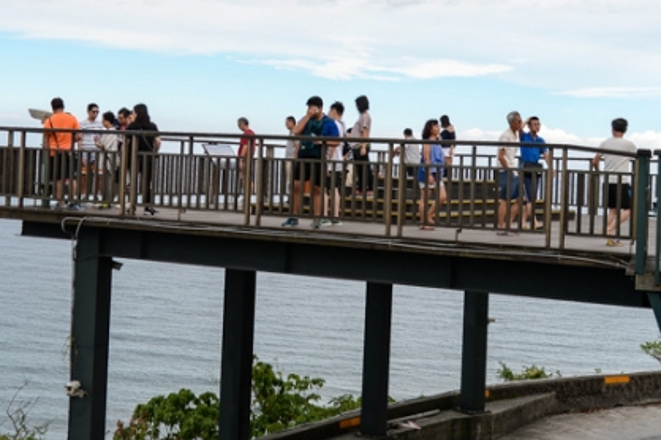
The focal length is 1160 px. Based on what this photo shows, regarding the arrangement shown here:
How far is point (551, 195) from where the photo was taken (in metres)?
13.0

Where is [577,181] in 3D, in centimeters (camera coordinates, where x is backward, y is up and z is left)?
(-1326, 44, -280)

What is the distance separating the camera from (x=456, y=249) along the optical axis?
13.7 meters

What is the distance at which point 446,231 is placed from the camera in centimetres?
1461

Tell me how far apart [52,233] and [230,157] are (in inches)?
121

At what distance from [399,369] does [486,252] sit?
5993cm

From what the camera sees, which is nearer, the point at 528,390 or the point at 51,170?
the point at 51,170

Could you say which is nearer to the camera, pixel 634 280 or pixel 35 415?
pixel 634 280

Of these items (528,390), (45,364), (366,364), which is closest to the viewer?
(366,364)

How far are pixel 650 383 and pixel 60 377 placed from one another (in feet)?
155

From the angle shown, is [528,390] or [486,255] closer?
[486,255]

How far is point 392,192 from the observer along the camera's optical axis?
15.9 metres

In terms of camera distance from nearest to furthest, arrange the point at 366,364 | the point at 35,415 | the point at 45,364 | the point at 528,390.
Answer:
1. the point at 366,364
2. the point at 528,390
3. the point at 35,415
4. the point at 45,364

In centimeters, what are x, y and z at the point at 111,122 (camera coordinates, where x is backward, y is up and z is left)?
(-1748, 148, 335)

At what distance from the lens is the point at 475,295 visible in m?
22.9

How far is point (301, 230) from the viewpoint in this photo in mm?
14744

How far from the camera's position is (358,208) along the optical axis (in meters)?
16.9

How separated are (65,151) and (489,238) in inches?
252

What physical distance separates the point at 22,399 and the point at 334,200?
5062 cm

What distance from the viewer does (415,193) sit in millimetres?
15094

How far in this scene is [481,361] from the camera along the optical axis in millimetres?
23220

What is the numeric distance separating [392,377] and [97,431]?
55.5 meters

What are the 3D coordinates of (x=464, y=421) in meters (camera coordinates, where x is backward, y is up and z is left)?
(-23.51, -4.02, -2.66)
